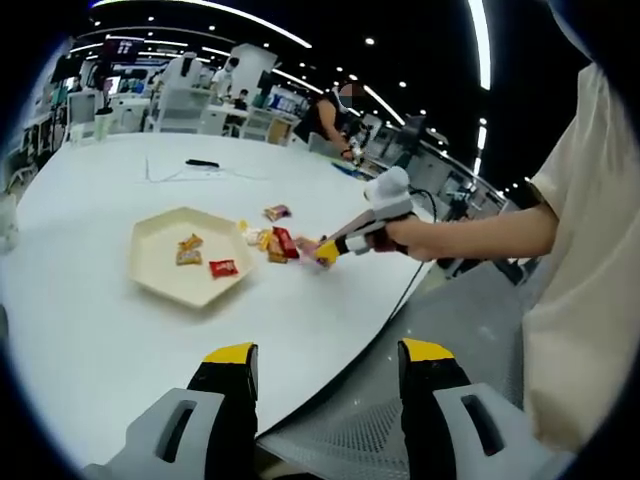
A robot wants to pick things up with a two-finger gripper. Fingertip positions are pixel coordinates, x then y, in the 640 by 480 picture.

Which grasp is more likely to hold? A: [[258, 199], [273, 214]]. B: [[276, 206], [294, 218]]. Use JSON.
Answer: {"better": "B", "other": "finger_hits_object"}

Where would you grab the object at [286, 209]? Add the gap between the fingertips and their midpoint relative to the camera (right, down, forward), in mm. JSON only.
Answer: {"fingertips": [[270, 206], [284, 222]], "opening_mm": 77, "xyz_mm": [-117, -77, 518]}

